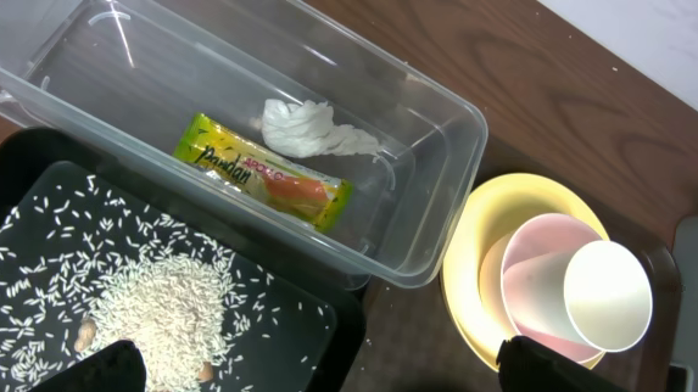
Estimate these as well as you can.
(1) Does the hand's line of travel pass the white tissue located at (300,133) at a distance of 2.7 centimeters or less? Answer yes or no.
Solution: yes
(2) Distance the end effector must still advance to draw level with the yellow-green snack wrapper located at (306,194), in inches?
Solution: 8.5 inches
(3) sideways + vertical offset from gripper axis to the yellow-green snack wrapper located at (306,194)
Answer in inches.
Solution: 0.4 inches left and 1.8 inches down
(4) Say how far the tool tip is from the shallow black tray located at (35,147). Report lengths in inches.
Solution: 10.9 inches
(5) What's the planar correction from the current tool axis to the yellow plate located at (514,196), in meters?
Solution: 0.182 meters right and 0.070 meters down
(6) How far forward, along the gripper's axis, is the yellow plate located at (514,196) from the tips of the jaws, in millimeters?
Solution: 269 millimeters
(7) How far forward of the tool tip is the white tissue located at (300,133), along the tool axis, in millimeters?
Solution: 231 millimeters
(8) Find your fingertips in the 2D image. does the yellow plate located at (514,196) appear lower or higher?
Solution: higher
